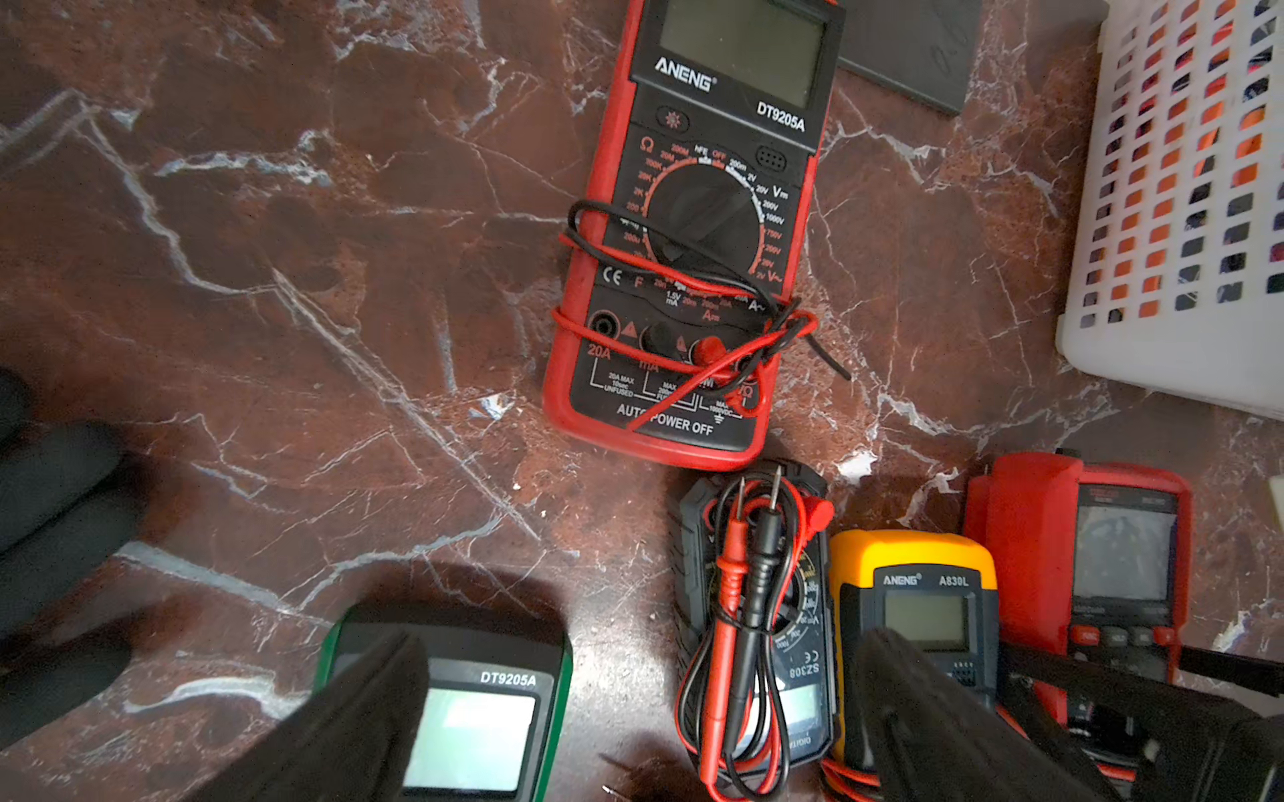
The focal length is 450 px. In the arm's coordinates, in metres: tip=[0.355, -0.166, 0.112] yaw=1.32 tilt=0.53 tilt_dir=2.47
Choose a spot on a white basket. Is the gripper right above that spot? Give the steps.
White basket: pixel (1170, 321)
Going straight down, the gripper lands at: (585, 525)
Error right in the picture ≈ 0.231 m
Error up in the picture ≈ 0.080 m
Picture right, in the arm's axes = (cos(yaw), sin(yaw)) = (cos(1.32), sin(1.32)) = (0.248, 0.969)
Picture up, in the arm's axes = (-sin(yaw), cos(yaw)) = (-0.969, 0.248)
Move = error right × picture right + error up × picture up = 0.231 × (0.248, 0.969) + 0.080 × (-0.969, 0.248) = (-0.020, 0.244) m
Goal = tip + move = (0.355, -0.166) + (-0.020, 0.244) = (0.335, 0.078) m
Length of the move = √((-0.020)² + 0.244²) = 0.245 m
Lined up (within 0.02 m)? 0.245 ≥ 0.02, so no
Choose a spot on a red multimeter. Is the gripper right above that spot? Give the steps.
Red multimeter: pixel (1085, 530)
Going straight down, the gripper lands at: (585, 525)
Error right in the picture ≈ 0.208 m
Error up in the picture ≈ -0.002 m
Picture right, in the arm's axes = (cos(yaw), sin(yaw)) = (cos(1.32), sin(1.32)) = (0.248, 0.969)
Picture up, in the arm's axes = (-sin(yaw), cos(yaw)) = (-0.969, 0.248)
Move = error right × picture right + error up × picture up = 0.208 × (0.248, 0.969) + (-0.002) × (-0.969, 0.248) = (0.054, 0.201) m
Goal = tip + move = (0.355, -0.166) + (0.054, 0.201) = (0.409, 0.035) m
Length of the move = √(0.054² + 0.201²) = 0.208 m
Lined up (within 0.02 m)? 0.208 ≥ 0.02, so no
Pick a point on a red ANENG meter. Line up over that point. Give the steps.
Red ANENG meter: pixel (679, 319)
Going straight down, the gripper lands at: (585, 525)
Error right in the picture ≈ 0.030 m
Error up in the picture ≈ 0.078 m
Picture right, in the arm's axes = (cos(yaw), sin(yaw)) = (cos(1.32), sin(1.32)) = (0.248, 0.969)
Picture up, in the arm's axes = (-sin(yaw), cos(yaw)) = (-0.969, 0.248)
Move = error right × picture right + error up × picture up = 0.030 × (0.248, 0.969) + 0.078 × (-0.969, 0.248) = (-0.068, 0.048) m
Goal = tip + move = (0.355, -0.166) + (-0.068, 0.048) = (0.287, -0.118) m
Length of the move = √((-0.068)² + 0.048²) = 0.083 m
Lined up before the move (within 0.02 m)? 0.083 ≥ 0.02, so no
